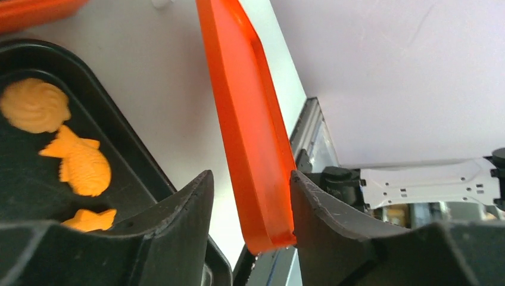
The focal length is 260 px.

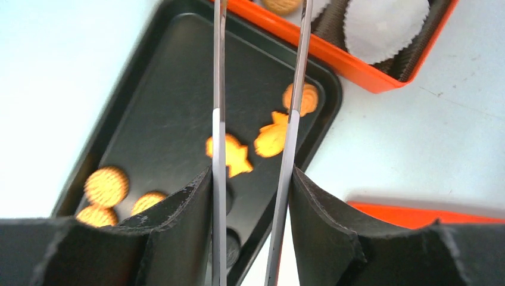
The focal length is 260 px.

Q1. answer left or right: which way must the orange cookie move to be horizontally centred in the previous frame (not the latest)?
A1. Right

